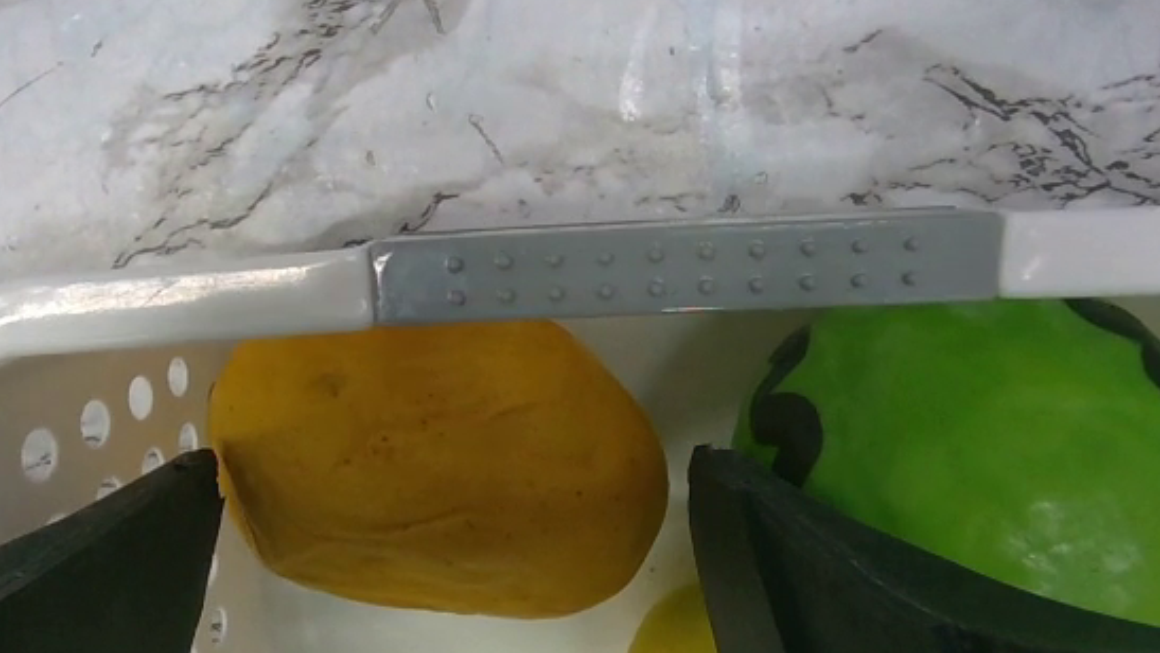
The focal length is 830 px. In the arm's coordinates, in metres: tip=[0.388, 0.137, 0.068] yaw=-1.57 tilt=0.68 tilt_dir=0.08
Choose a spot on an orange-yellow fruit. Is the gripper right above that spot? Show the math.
Orange-yellow fruit: at (452, 467)
Spot straight below the gripper: (457, 471)
Error right in the image ≈ 0.001 m
Error up in the image ≈ 0.005 m
Image right, in the arm's axes = (cos(yaw), sin(yaw)) = (cos(-1.57), sin(-1.57)) = (0.001, -1.000)
Image up, in the arm's axes = (-sin(yaw), cos(yaw)) = (1.000, 0.001)
Move = error right × image right + error up × image up = 0.001 × (0.001, -1.000) + 0.005 × (1.000, 0.001) = (0.005, -0.001) m
Goal = tip + move = (0.388, 0.137) + (0.005, -0.001) = (0.393, 0.136) m
Length of the move = √(0.005² + (-0.001)²) = 0.005 m
Lined up (within 0.02 m)? 0.005 < 0.02, so yes
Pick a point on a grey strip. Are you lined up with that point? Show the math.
Grey strip: at (923, 255)
Spot straight below the gripper: (457, 471)
Error right in the image ≈ 0.063 m
Error up in the image ≈ 0.040 m
Image right, in the arm's axes = (cos(yaw), sin(yaw)) = (cos(-1.57), sin(-1.57)) = (0.001, -1.000)
Image up, in the arm's axes = (-sin(yaw), cos(yaw)) = (1.000, 0.001)
Move = error right × image right + error up × image up = 0.063 × (0.001, -1.000) + 0.040 × (1.000, 0.001) = (0.040, -0.063) m
Goal = tip + move = (0.388, 0.137) + (0.040, -0.063) = (0.428, 0.074) m
Length of the move = √(0.040² + (-0.063)²) = 0.075 m
Lined up (within 0.02 m)? 0.075 ≥ 0.02, so no
